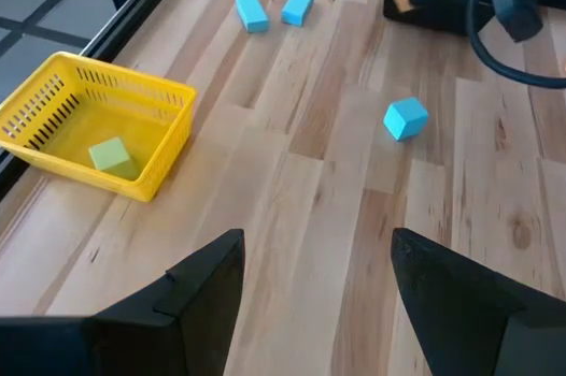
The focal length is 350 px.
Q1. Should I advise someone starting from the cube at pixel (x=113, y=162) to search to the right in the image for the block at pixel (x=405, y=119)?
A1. Yes

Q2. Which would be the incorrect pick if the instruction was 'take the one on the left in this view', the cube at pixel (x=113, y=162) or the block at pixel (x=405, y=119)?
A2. The block

